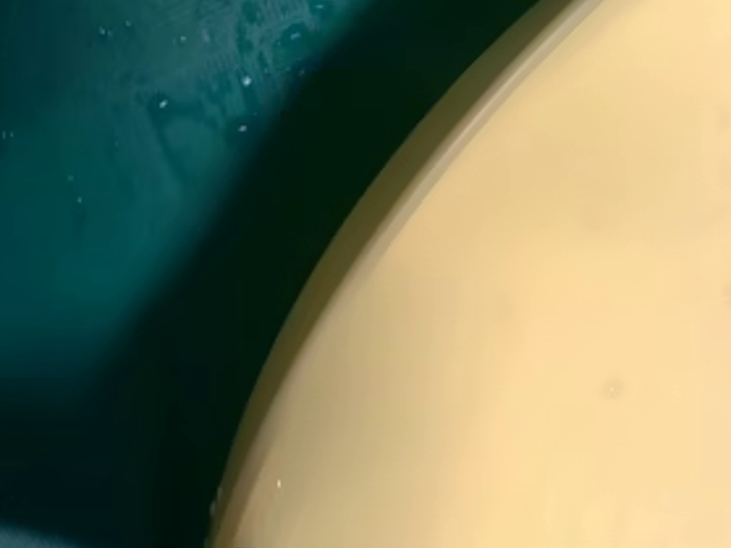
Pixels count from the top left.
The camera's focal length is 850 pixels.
Which is closest to the camera between point [428, 284] and point [19, 38]?
Answer: Point [19, 38]
How far does point [412, 24] lie from the point of view of this shot?
Answer: 85mm
What is the Euclidean distance between point [412, 24] and point [486, 447]?
Answer: 50mm
Along the camera's viewing axis, how much farther is point [436, 538] than point [142, 111]?
Answer: 28mm
Point [486, 447] — depth?
Answer: 105mm
How far is it from point [19, 38] over to point [436, 538]?
Answer: 75mm
Can you measure point [142, 111] to point [428, 284]?
Answer: 36mm
In this picture, how far from the camera is point [538, 515]?
Answer: 113mm
